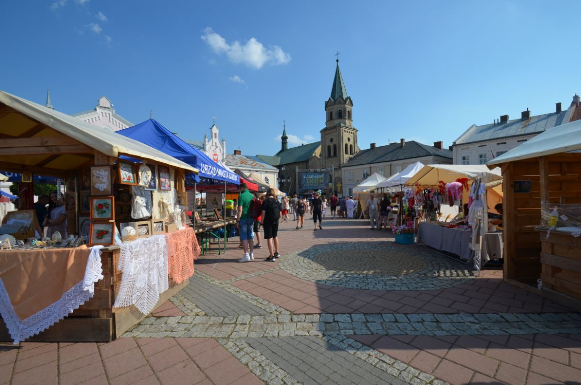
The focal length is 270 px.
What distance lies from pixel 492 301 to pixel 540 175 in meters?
2.08

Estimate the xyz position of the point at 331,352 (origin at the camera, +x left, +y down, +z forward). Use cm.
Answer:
(-40, 156, 262)

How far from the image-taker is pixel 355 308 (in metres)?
3.57

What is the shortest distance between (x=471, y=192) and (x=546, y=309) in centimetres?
283

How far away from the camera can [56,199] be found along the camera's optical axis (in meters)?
6.16

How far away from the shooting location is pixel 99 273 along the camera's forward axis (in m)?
2.85

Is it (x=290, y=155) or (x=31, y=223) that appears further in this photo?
(x=290, y=155)

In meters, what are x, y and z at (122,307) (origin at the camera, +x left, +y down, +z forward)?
(1.87, 1.28, 2.98)

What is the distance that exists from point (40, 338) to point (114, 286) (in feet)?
3.01

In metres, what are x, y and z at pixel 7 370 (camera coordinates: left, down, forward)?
(2.52, 1.59, 2.39)

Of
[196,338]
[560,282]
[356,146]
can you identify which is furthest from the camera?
[356,146]

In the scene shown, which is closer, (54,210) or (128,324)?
(128,324)

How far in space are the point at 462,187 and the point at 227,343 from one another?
306 inches

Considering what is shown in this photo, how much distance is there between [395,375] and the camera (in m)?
2.27

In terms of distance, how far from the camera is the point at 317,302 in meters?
3.78

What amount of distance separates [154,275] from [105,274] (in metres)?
0.60

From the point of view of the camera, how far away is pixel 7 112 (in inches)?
120

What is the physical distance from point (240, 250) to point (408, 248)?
4810 millimetres

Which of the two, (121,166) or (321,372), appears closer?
(321,372)

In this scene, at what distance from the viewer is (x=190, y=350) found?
2.67 m

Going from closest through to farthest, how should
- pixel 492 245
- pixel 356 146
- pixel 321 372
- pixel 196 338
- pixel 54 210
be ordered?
1. pixel 321 372
2. pixel 196 338
3. pixel 54 210
4. pixel 492 245
5. pixel 356 146

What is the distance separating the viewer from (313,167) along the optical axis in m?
59.5

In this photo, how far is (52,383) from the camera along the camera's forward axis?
221 cm
